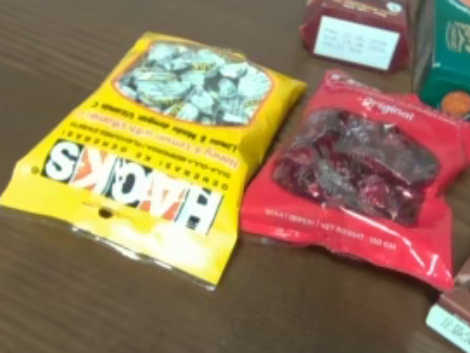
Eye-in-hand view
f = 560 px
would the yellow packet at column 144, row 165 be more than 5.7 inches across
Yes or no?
No
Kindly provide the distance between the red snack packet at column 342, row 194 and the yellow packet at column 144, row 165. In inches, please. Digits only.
3.8
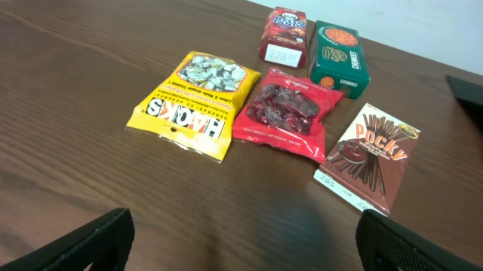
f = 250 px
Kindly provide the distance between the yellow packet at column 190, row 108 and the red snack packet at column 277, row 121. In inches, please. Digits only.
3.8
